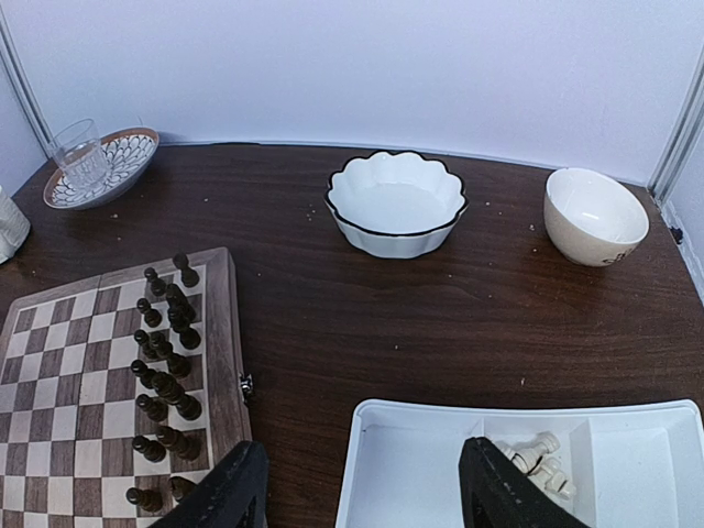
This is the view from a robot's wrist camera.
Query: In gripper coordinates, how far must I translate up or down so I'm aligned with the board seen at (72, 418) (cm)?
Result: 12 down
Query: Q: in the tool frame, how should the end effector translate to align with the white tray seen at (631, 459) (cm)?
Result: 21 to the right, then 14 down
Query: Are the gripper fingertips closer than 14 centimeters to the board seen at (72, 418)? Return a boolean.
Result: False
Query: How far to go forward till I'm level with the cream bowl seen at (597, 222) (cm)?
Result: 28
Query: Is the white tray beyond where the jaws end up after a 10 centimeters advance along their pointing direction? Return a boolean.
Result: False
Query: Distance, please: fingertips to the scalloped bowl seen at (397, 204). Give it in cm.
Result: 34
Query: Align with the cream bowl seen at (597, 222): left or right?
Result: right
